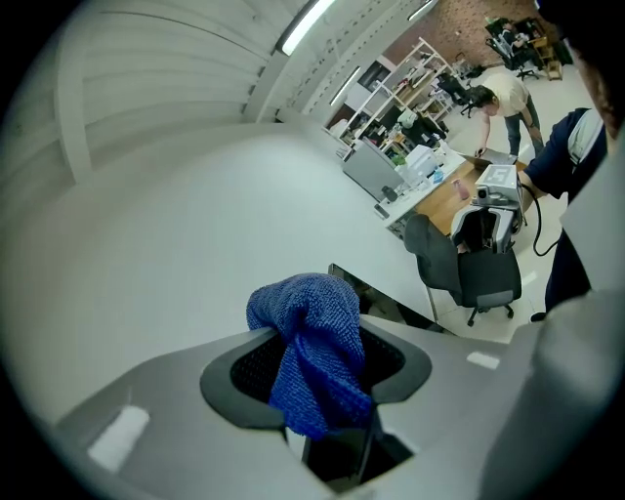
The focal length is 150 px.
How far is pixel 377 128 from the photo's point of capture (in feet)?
10.02

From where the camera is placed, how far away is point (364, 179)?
189.4 centimetres

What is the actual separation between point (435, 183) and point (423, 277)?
1153mm

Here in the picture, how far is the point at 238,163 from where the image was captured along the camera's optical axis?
2.601 feet

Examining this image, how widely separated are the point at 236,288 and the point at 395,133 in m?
4.29

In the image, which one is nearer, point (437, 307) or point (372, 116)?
point (437, 307)

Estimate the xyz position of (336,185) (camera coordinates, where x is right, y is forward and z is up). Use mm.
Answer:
(226, 1468, 652)

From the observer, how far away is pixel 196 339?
309 mm

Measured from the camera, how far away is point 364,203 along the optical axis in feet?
5.32

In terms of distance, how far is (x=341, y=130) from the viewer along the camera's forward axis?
348.6 cm

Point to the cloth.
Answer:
(313, 353)

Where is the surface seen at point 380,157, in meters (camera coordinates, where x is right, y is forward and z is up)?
(0.843, 1.634, 1.153)

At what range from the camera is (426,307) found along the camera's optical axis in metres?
1.16

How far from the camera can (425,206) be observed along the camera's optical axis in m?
1.24

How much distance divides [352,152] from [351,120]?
8.246 feet

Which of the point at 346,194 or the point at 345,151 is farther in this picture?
the point at 345,151

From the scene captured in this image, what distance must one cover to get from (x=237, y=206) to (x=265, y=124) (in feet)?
5.31
